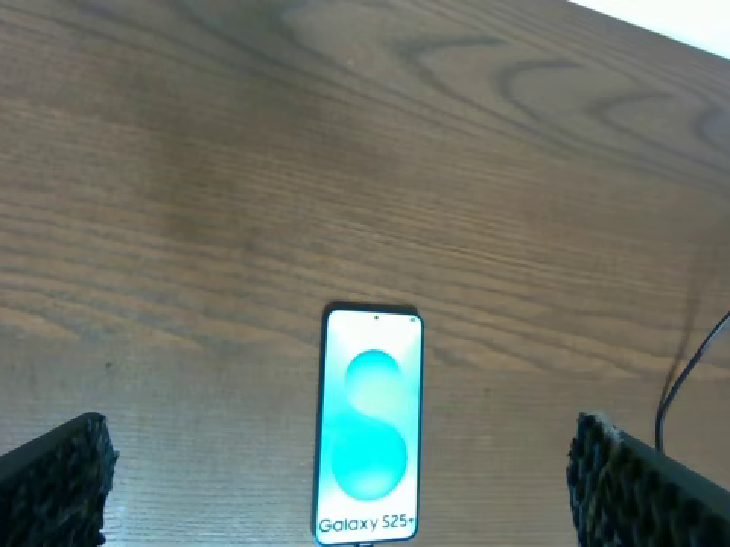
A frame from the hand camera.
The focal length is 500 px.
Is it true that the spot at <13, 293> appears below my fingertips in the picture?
No.
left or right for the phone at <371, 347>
From what I can see, right.
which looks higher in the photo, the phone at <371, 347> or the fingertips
In the photo, the phone at <371, 347> appears higher than the fingertips.
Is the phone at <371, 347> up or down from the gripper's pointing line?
Shift down.
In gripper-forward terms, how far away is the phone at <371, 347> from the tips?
That'd be 22.0 cm.
